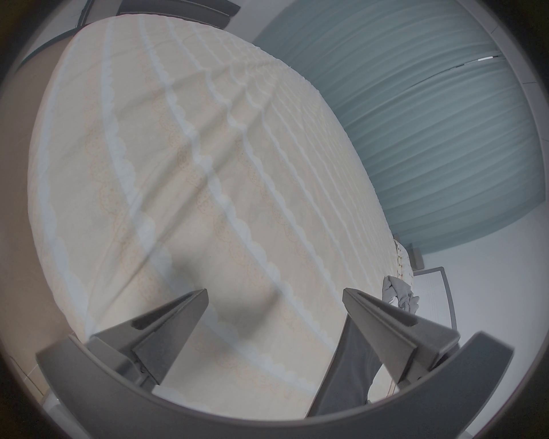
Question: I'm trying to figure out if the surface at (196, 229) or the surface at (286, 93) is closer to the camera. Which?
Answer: surface at (196, 229)

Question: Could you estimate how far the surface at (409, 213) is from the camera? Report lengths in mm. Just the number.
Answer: 1218

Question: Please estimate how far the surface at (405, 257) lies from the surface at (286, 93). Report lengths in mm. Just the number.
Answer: 1447

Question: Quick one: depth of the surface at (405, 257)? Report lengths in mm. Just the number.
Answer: 993

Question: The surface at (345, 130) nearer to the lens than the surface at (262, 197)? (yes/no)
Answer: No.

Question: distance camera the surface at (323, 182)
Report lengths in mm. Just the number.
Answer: 321

